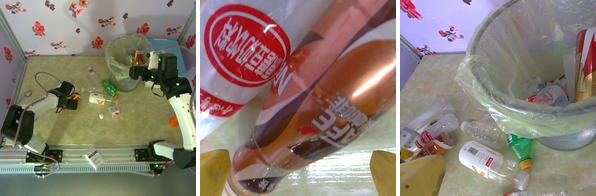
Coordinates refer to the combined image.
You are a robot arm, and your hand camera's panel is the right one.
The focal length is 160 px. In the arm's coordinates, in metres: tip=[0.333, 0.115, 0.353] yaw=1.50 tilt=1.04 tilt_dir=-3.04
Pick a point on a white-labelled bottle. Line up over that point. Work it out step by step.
White-labelled bottle: pixel (489, 162)
Where the gripper would land: (562, 191)
Error right in the picture ≈ -0.154 m
Error up in the picture ≈ 0.061 m
Picture right, in the arm's axes = (cos(yaw), sin(yaw)) = (cos(1.50), sin(1.50)) = (0.071, 0.997)
Picture up, in the arm's axes = (-sin(yaw), cos(yaw)) = (-0.997, 0.071)
Move = error right * picture right + error up * picture up = -0.154 * (0.071, 0.997) + 0.061 * (-0.997, 0.071) = (-0.072, -0.149) m
New position = tip + move = (0.333, 0.115) + (-0.072, -0.149) = (0.261, -0.034) m
Length of the move = sqrt((-0.072)^2 + (-0.149)^2) = 0.165 m
Lined up before moving (within 0.02 m)? 0.165 >= 0.02, so no
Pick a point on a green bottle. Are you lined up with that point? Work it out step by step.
Green bottle: pixel (522, 148)
Where the gripper would land: (562, 191)
Error right in the picture ≈ -0.077 m
Error up in the picture ≈ 0.093 m
Picture right, in the arm's axes = (cos(yaw), sin(yaw)) = (cos(1.50), sin(1.50)) = (0.071, 0.997)
Picture up, in the arm's axes = (-sin(yaw), cos(yaw)) = (-0.997, 0.071)
Move = error right * picture right + error up * picture up = -0.077 * (0.071, 0.997) + 0.093 * (-0.997, 0.071) = (-0.098, -0.070) m
New position = tip + move = (0.333, 0.115) + (-0.098, -0.070) = (0.235, 0.045) m
Length of the move = sqrt((-0.098)^2 + (-0.070)^2) = 0.120 m
Lined up (within 0.02 m)? 0.120 >= 0.02, so no
